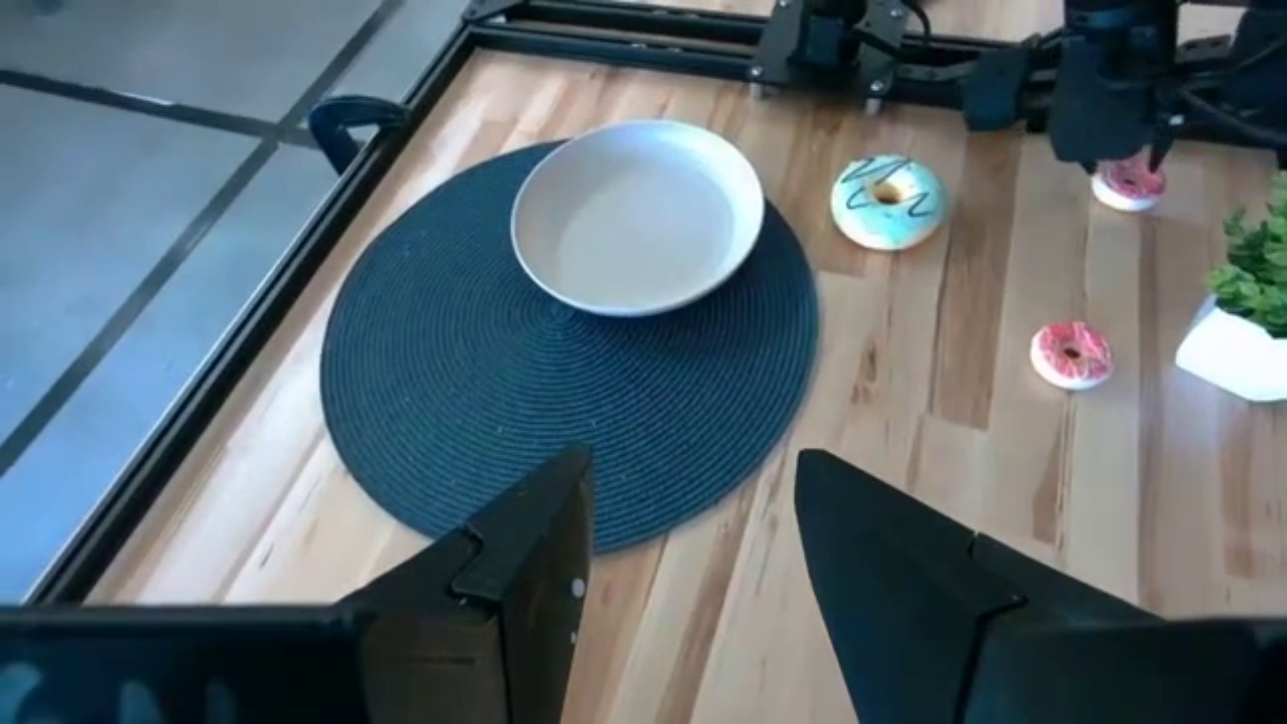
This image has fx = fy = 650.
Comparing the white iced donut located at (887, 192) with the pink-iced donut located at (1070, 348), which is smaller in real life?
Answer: pink-iced donut
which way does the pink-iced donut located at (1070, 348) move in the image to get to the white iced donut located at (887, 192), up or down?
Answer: up
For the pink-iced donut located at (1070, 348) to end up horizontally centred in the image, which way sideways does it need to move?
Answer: left
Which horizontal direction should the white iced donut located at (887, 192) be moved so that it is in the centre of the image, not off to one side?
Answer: left
